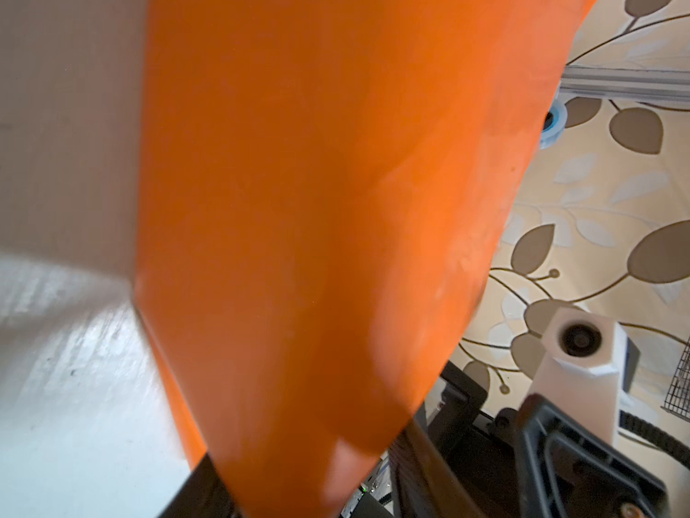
### which one is more distant the point at (23,313) or the point at (614,511)
Tell me briefly.
The point at (614,511), I'd say.

### which one is more distant the point at (249,442) or the point at (628,29)
Tell me briefly.
The point at (628,29), I'd say.

### which one is more distant the point at (554,373) or the point at (509,400)
Tell me briefly.
The point at (509,400), I'd say.

